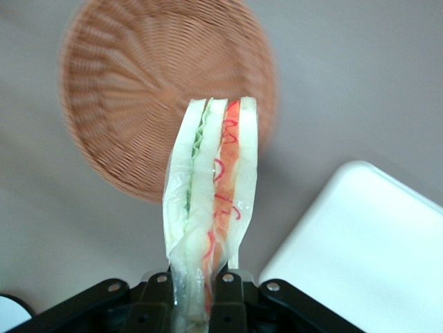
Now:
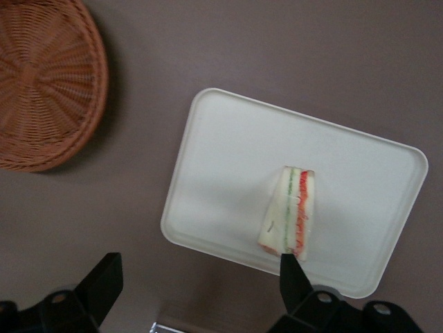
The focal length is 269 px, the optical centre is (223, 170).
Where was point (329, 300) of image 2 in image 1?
on the gripper
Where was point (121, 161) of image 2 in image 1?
hidden
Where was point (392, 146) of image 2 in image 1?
out of view
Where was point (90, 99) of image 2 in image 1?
hidden
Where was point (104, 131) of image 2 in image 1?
hidden
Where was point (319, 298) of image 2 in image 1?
on the gripper
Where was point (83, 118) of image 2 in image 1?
hidden
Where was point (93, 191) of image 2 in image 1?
hidden
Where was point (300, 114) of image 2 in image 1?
out of view
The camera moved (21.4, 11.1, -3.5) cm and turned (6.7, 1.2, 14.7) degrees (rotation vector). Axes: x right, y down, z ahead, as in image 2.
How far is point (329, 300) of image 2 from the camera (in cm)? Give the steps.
In image 1: it moves with the camera, so can't triangulate
Depth by eye ≈ 10.1 cm
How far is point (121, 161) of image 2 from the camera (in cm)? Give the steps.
In image 1: hidden, so can't triangulate
Depth by eye ≈ 44.9 cm
